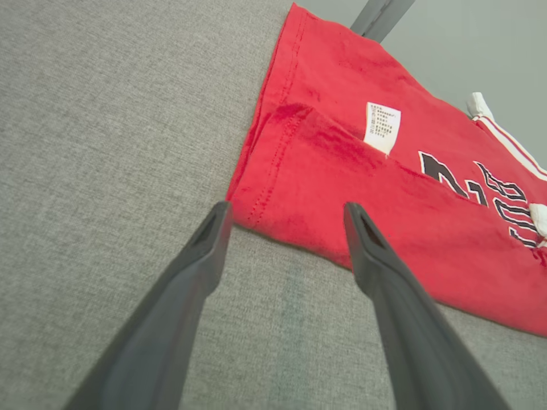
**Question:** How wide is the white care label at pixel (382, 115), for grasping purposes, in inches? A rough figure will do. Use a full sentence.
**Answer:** Edge to edge, the white care label at pixel (382, 115) spans 1in.

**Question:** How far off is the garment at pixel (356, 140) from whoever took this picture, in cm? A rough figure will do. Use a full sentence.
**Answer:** The estimated depth of the garment at pixel (356, 140) from the camera is 18cm.

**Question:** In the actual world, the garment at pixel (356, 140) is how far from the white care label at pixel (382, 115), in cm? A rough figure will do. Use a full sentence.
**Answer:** The garment at pixel (356, 140) and the white care label at pixel (382, 115) are 3cm apart.

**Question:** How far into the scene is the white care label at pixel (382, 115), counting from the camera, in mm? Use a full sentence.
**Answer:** Relative to the camera, the white care label at pixel (382, 115) sits at a depth of 186mm.

